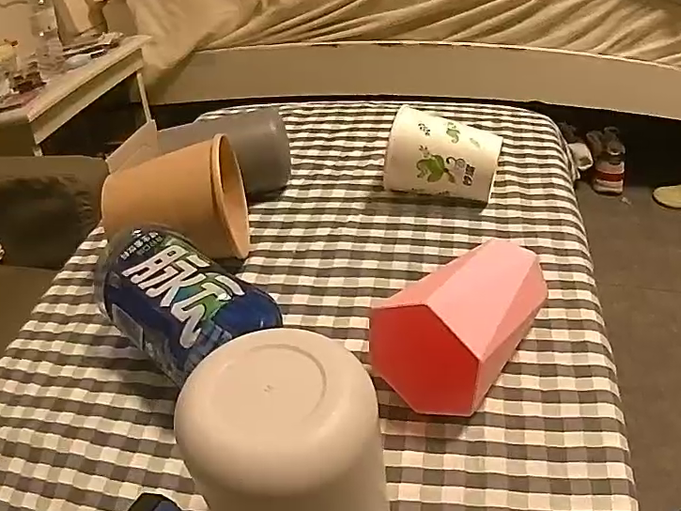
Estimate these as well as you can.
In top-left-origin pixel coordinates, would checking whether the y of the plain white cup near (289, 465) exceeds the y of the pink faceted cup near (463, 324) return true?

Yes.

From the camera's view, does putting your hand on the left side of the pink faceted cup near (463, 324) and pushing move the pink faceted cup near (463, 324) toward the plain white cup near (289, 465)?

No.

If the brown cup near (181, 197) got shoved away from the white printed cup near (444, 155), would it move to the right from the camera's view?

No.

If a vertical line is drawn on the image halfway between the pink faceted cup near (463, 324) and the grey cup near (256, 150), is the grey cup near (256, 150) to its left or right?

Left.

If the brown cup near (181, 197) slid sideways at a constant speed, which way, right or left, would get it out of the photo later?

Right.

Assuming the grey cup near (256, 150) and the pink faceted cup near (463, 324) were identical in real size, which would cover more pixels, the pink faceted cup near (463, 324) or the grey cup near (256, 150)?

The pink faceted cup.

